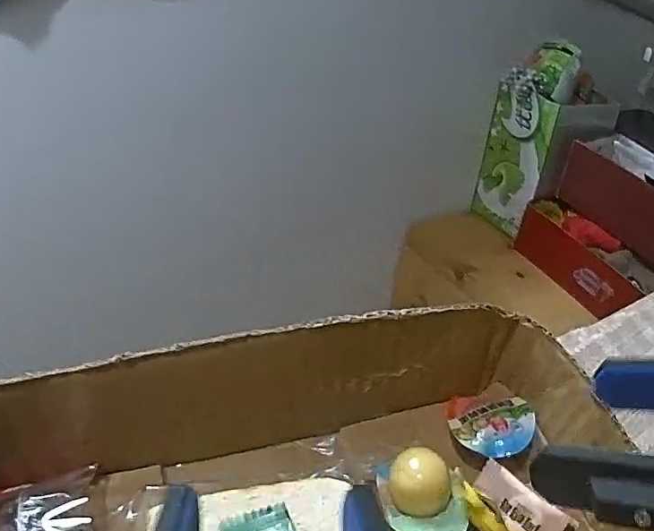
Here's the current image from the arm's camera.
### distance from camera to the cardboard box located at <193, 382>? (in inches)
8.1 inches

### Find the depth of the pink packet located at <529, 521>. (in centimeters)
19.1 centimeters

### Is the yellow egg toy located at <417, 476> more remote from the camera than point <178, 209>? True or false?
false

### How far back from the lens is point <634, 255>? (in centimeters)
73.5 centimeters

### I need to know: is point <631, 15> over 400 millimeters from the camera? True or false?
true

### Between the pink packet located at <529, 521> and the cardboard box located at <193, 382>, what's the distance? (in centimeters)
14.5 centimeters

